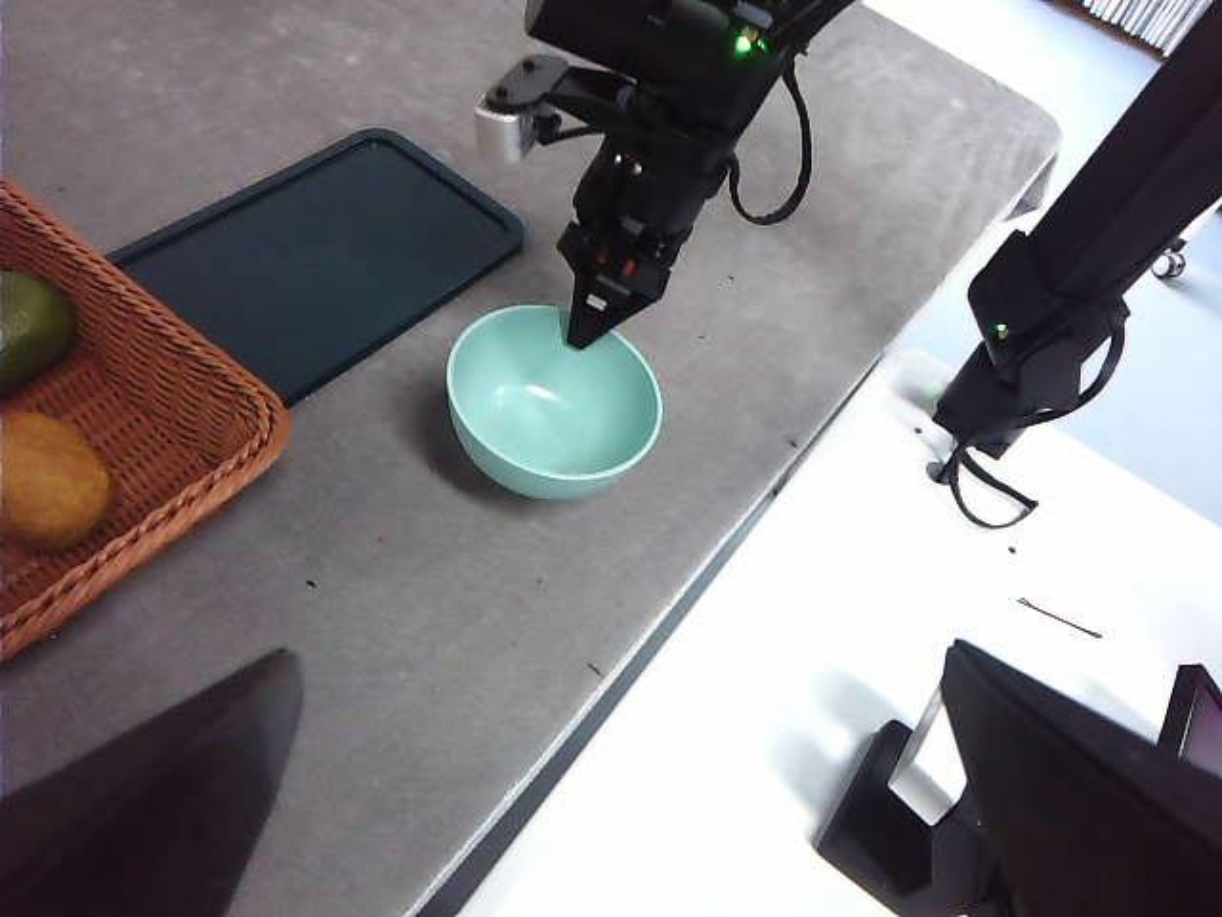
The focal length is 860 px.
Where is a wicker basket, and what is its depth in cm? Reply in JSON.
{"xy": [184, 428], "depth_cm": 47.9}
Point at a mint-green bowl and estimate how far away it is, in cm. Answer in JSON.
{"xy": [554, 419], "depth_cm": 54.8}
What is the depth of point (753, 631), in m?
0.501
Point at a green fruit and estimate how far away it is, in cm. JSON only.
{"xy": [35, 310], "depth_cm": 46.0}
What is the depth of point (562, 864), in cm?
40.9
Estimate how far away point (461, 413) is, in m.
0.476
